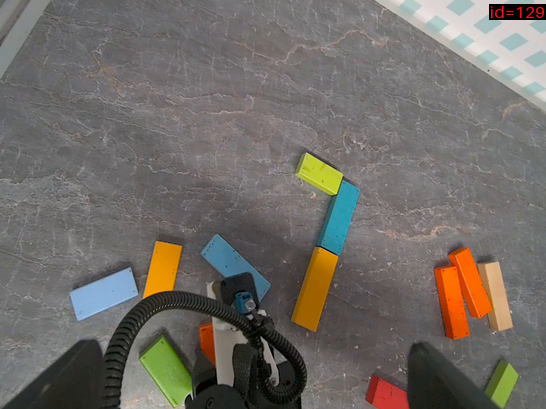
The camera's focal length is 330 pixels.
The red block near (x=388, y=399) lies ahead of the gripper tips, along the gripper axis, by 0.186 m.
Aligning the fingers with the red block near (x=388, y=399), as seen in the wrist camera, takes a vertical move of 0.331 m down.
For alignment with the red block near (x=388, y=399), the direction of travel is right.
